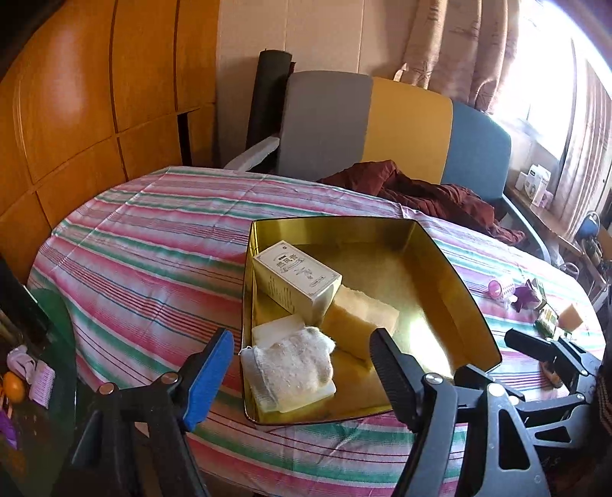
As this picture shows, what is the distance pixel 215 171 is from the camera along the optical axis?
1.971 ft

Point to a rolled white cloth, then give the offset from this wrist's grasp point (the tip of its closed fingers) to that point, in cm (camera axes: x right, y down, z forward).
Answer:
[292, 363], offset (-0.6, 3.8, 3.8)

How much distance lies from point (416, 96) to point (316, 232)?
901 mm

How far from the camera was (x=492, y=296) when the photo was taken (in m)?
0.316

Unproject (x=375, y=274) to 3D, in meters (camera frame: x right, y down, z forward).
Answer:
(0.110, 0.010, 0.338)

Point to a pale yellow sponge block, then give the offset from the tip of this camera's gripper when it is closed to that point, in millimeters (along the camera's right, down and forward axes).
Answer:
(363,317), offset (60, 12, 84)

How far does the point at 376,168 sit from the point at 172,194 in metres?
0.556

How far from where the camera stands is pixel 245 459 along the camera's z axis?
159 mm

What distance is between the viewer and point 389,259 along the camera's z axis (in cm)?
36.4

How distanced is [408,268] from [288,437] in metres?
0.298

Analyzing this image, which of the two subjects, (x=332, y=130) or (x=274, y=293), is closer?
(x=274, y=293)

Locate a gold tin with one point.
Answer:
(332, 231)

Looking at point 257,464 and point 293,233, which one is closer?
point 257,464

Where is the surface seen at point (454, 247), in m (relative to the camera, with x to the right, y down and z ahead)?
(0.318, -0.041, 0.413)

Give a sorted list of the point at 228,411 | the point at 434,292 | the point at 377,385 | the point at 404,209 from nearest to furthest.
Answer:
the point at 228,411 < the point at 377,385 < the point at 434,292 < the point at 404,209

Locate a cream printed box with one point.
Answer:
[296,278]

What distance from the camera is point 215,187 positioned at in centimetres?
52.9

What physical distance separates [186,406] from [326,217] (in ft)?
1.057

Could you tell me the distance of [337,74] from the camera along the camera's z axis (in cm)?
76.4

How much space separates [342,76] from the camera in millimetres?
760

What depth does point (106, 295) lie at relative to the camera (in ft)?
0.903
